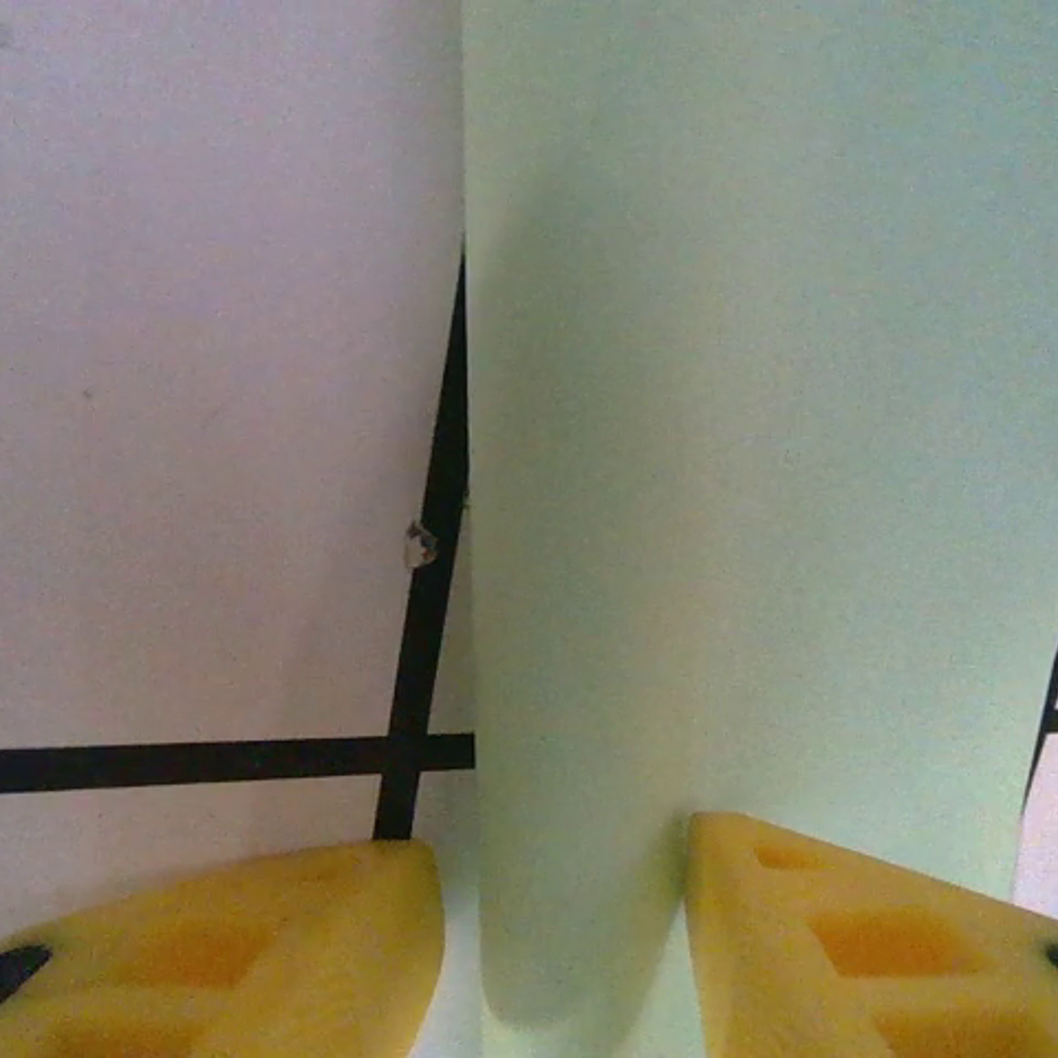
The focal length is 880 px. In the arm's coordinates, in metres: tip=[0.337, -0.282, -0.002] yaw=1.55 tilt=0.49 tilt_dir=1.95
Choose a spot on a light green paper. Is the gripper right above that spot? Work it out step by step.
Light green paper: pixel (801, 247)
Going straight down, the gripper lands at: (538, 851)
Gap right in the image: about 0.023 m
Gap up in the image: about 0.061 m
Image right, in the arm's axes = (cos(yaw), sin(yaw)) = (cos(1.55), sin(1.55)) = (0.021, 1.000)
Image up, in the arm's axes = (-sin(yaw), cos(yaw)) = (-1.000, 0.021)
Move = gap right * image right + gap up * image up = 0.023 * (0.021, 1.000) + 0.061 * (-1.000, 0.021) = (-0.061, 0.024) m
Goal = tip + move = (0.337, -0.282) + (-0.061, 0.024) = (0.276, -0.258) m
Length of the move = sqrt((-0.061)^2 + 0.024^2) = 0.066 m
Lined up (within 0.02 m)? 0.066 >= 0.02, so no
